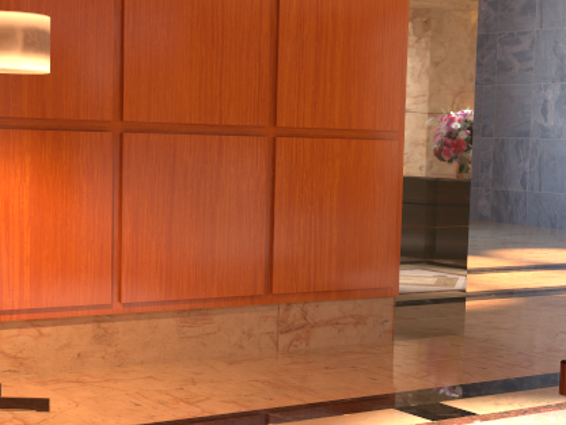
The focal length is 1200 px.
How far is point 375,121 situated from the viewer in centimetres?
606

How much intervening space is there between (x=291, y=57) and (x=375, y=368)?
1.52 metres

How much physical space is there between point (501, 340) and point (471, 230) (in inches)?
330

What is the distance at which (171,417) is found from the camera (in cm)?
442

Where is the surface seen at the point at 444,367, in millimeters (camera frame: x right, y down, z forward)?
(752, 720, 5555)

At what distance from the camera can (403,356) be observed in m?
5.82

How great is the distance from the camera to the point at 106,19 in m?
5.21

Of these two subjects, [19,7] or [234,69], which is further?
[234,69]

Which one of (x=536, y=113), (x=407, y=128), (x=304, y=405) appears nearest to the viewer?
(x=304, y=405)

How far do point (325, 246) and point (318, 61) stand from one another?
0.90 m

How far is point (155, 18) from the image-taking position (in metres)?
5.34

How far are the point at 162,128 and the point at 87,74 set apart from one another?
1.42 feet

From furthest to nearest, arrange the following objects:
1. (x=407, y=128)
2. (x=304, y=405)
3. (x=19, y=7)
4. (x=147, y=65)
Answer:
(x=407, y=128) > (x=147, y=65) > (x=19, y=7) > (x=304, y=405)

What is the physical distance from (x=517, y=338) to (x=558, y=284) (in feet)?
9.02

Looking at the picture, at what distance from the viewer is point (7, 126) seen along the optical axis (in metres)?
5.02

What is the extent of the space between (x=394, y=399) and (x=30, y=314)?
1585 mm

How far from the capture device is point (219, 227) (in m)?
5.59

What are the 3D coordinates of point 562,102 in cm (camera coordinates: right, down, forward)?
(355, -139, 1530)

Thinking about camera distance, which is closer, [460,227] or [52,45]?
[52,45]

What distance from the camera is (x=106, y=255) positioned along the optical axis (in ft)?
17.3

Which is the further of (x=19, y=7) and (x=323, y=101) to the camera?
(x=323, y=101)

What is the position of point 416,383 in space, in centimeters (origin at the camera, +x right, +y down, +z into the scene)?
(58, 74, 516)

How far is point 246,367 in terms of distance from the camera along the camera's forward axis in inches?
214
